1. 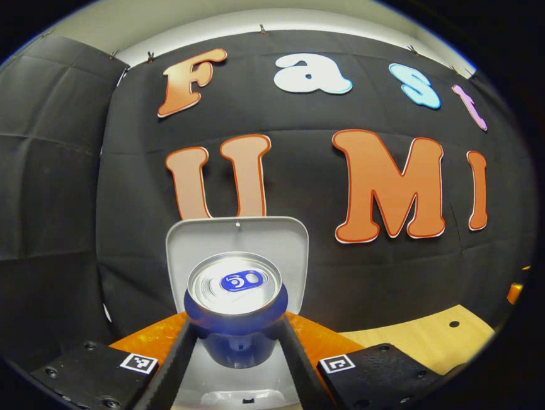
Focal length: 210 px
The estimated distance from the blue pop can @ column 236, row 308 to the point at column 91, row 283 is 73 centimeters.
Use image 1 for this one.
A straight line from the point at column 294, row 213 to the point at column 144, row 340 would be 47 centimeters long.
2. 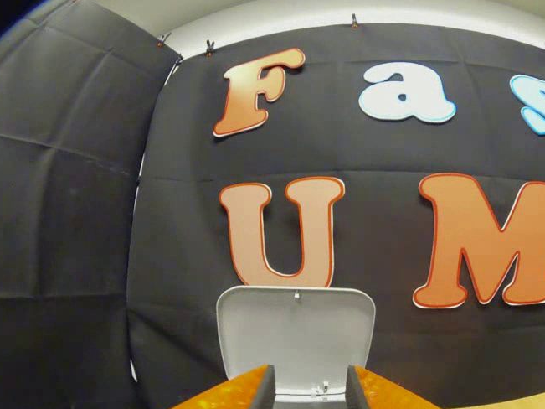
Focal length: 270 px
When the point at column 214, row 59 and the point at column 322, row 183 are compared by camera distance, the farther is the point at column 214, row 59.
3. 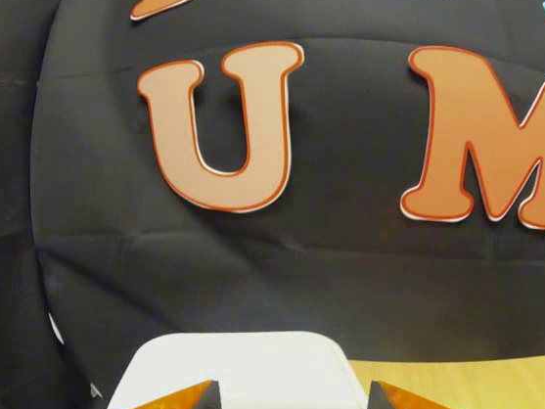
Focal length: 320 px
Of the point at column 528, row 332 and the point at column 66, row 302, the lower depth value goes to the point at column 528, row 332.
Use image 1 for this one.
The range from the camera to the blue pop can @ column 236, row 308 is 9 centimeters.
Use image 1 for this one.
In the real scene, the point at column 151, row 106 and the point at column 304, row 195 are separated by 66 centimeters, point to point.
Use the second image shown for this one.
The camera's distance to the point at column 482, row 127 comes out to 47 centimeters.
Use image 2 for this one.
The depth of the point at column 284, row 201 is 63 centimeters.
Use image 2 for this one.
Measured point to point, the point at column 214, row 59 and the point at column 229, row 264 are 88 centimeters apart.
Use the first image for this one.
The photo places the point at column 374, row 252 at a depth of 51 centimeters.
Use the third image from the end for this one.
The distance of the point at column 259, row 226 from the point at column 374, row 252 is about 41 centimeters.
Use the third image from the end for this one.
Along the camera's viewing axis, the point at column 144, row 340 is 7 centimeters out.
